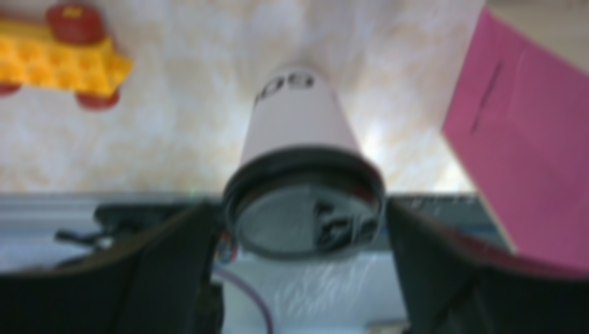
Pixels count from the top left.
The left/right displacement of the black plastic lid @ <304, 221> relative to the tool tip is 0.1 inches to the right.
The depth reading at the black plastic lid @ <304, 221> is 6.2 inches.
